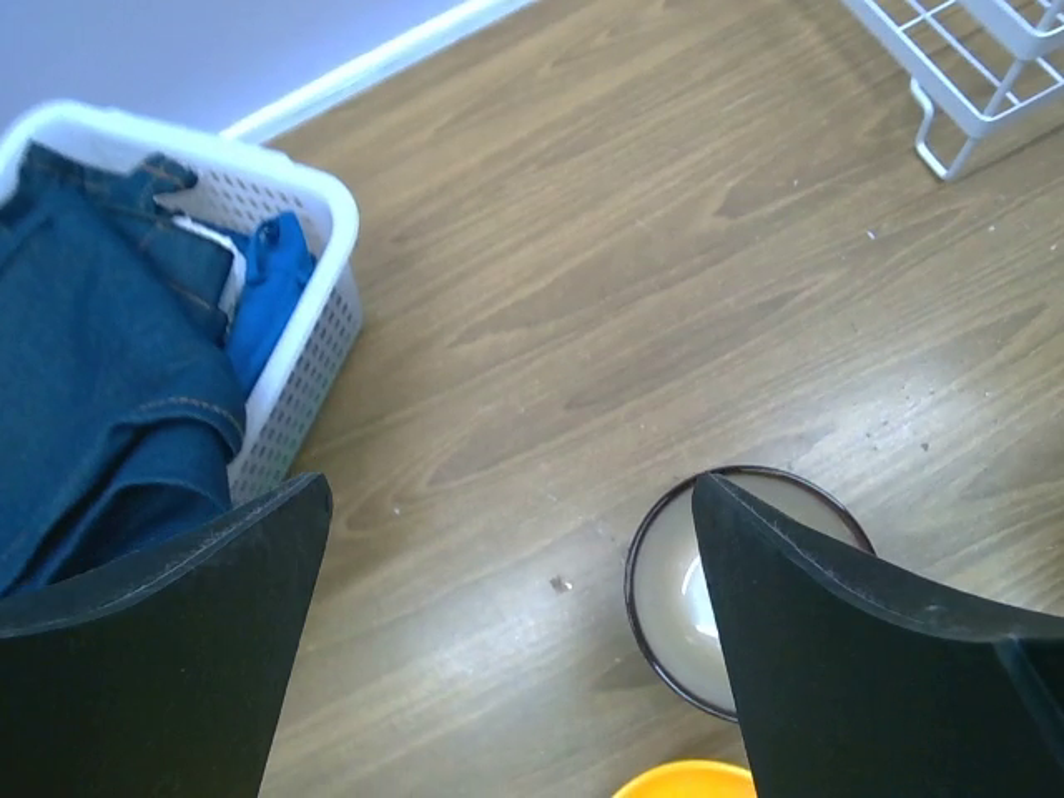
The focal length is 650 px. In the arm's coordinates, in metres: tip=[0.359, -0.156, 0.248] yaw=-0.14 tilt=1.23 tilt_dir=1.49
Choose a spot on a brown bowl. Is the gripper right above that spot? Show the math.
Brown bowl: at (674, 582)
Spot straight below the gripper: (598, 581)
Offset right in the picture ≈ 0.042 m
Offset up in the picture ≈ -0.002 m
Picture right, in the arm's axes = (cos(yaw), sin(yaw)) = (cos(-0.14), sin(-0.14)) = (0.990, -0.140)
Picture up, in the arm's axes = (-sin(yaw), cos(yaw)) = (0.140, 0.990)
Move = offset right × picture right + offset up × picture up = 0.042 × (0.990, -0.140) + (-0.002) × (0.140, 0.990) = (0.041, -0.008) m
Target = tip + move = (0.359, -0.156) + (0.041, -0.008) = (0.400, -0.164) m
Length of the move = √(0.041² + (-0.008)²) = 0.042 m
Lined up (within 0.02 m)? 0.042 ≥ 0.02, so no
